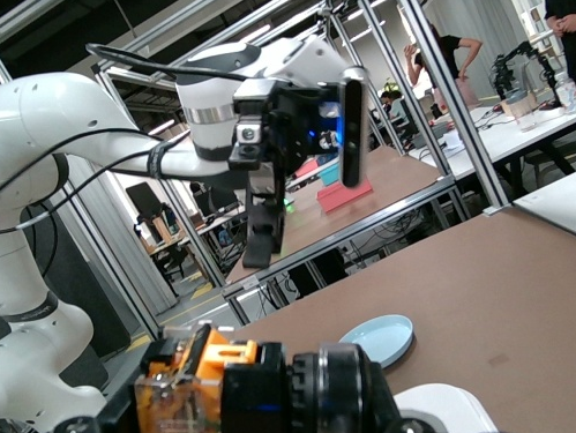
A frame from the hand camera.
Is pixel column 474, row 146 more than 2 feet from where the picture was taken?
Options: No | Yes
Yes
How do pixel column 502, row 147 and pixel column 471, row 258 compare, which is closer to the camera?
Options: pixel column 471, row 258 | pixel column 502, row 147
pixel column 471, row 258
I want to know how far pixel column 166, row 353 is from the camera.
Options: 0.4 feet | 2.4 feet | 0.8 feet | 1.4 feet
0.4 feet
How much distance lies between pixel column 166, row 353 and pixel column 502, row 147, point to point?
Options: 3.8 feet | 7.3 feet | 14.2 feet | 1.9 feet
7.3 feet
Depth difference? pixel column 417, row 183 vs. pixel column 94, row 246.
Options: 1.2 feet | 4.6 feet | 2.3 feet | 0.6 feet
2.3 feet
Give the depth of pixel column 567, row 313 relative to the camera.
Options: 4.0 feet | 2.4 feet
2.4 feet
